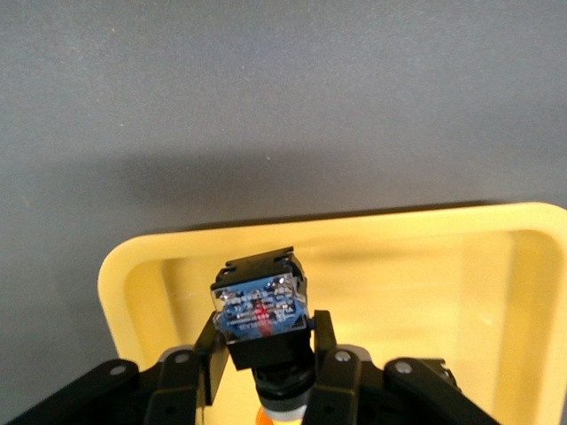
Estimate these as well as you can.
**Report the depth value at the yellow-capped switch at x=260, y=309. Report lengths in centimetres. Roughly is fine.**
13 cm.

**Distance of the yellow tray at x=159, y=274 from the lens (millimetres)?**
208 mm.

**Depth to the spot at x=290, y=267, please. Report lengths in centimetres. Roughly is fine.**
13 cm.

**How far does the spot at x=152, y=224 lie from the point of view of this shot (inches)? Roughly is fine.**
8 in.

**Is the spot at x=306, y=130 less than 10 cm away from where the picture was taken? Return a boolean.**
False

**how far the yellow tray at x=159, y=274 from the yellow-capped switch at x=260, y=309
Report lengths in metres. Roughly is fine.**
0.10 m.

